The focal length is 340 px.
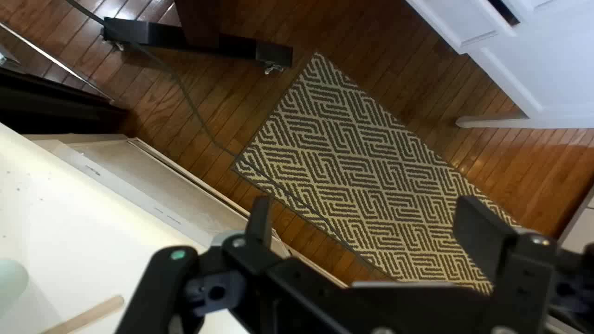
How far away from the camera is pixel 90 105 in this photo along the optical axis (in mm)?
798

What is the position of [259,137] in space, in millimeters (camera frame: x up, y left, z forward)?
(128, 162, 1362)

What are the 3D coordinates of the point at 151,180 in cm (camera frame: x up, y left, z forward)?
(-2.5, 31.6, 72.7)

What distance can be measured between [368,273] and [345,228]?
0.24 metres

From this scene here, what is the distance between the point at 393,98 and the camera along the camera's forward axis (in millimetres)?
1467

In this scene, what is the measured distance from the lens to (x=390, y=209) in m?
1.52

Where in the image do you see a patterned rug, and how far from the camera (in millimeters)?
[352,167], 1461 millimeters

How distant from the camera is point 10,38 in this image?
1178 mm

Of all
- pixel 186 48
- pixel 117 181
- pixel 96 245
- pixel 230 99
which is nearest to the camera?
pixel 96 245

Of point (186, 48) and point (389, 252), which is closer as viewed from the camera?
point (186, 48)

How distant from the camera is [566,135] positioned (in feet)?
5.53

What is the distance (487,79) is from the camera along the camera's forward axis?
155.4 centimetres

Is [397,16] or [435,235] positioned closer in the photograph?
[397,16]

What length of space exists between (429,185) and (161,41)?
4.070ft

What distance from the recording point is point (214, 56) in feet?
4.26

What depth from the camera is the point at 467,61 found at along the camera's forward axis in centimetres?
152.4

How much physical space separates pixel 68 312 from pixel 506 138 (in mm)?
1765

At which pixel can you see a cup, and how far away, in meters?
(10, 283), 0.383 meters

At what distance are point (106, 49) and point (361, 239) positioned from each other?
125.3 cm
